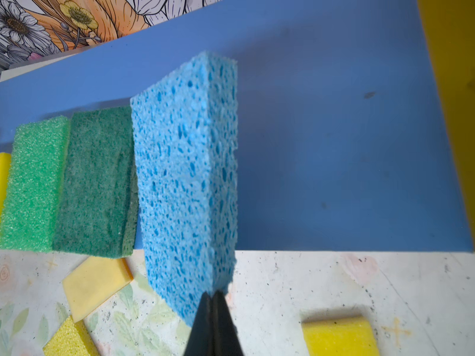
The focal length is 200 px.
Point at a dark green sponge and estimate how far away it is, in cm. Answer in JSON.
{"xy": [96, 226], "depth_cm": 15.5}
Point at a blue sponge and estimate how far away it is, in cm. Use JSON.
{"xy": [185, 120], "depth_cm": 8.6}
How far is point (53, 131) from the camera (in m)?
0.184
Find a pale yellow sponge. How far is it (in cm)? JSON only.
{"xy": [339, 336], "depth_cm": 21.6}
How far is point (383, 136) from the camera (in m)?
0.121
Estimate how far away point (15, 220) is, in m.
0.183
